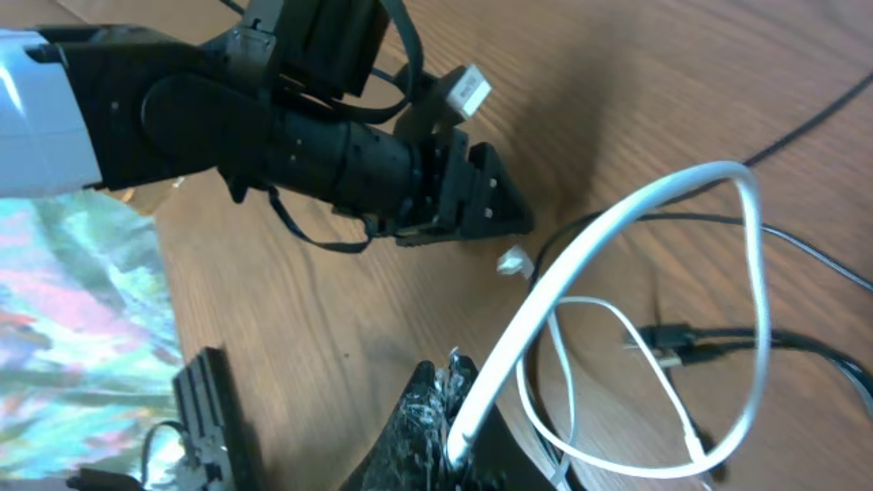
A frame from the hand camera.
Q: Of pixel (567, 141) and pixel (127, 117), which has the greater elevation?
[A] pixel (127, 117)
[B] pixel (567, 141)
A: A
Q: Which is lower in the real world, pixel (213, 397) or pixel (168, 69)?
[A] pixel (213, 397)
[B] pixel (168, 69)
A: A
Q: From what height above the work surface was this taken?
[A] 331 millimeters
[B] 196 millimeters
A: A
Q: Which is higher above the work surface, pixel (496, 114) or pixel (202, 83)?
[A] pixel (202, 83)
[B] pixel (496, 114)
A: A
